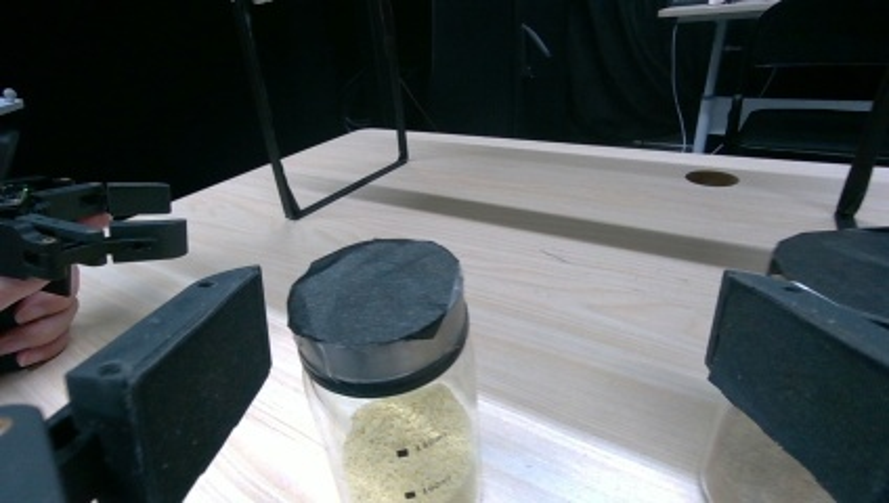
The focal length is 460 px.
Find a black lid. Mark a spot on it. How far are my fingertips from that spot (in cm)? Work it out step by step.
Where the fingertips would meet: at (479, 277), depth: about 11.2 cm
Black lid: at (378, 323), depth: about 12.6 cm
Ahead = object depth - fingertip depth = 12.6 - 11.2 = 1.4 cm
Right of the fingertips: about -2.7 cm
Down from the fingertips: about 1.4 cm
Straight-line distance = sqrt(ahead^2 + right^2 + down^2) = sqrt(1.4^2 + (-2.7)^2 + 1.4^2) = 3.3 cm
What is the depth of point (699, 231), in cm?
37.5
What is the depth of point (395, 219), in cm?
44.5
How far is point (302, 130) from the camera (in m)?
1.575
